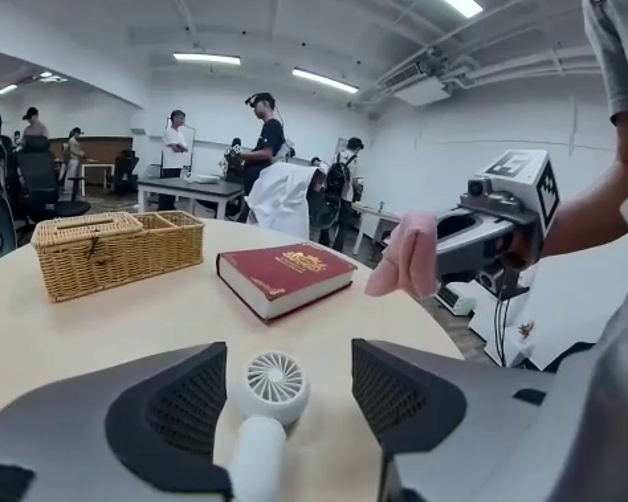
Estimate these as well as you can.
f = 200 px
In this picture, how far from the camera is the spot at (297, 151)? No need to be exact.
Around 15 feet.
Is the fan at (264, 412) less than 0.8 feet from the camera? Return a boolean.
True
What's the camera's distance to the spot at (266, 179)? No need to be exact.
Around 4 feet.
How far is the spot at (178, 97) from where the picture was taken? No need to be exact.
Around 11 feet.
Who is nearer to the camera, the spot at (463, 309) or the spot at (329, 367)?
The spot at (329, 367).
Is the spot at (216, 307) less than 0.5 feet away from where the picture was taken? Return a boolean.
False
what depth is the spot at (135, 195) at
No need to be exact.
Around 12 feet.
I want to know how far the spot at (463, 309) is from the fan at (264, 412). No need to be exact.
Around 9 feet.
